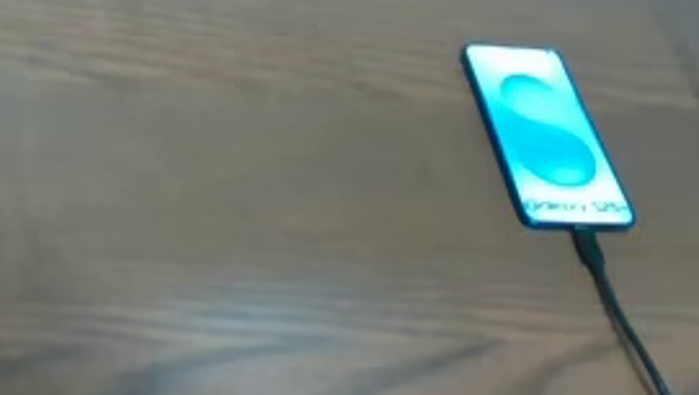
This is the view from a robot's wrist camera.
camera-nearest of the spot at pixel (x=550, y=161) and the spot at pixel (x=189, y=336): The spot at pixel (x=189, y=336).
closer to viewer the spot at pixel (x=287, y=378) vs the spot at pixel (x=290, y=182): The spot at pixel (x=287, y=378).
which nearer the spot at pixel (x=202, y=60) vs the spot at pixel (x=104, y=184): The spot at pixel (x=104, y=184).
Euclidean distance the spot at pixel (x=202, y=60) to the spot at pixel (x=290, y=182): 10.8 cm.
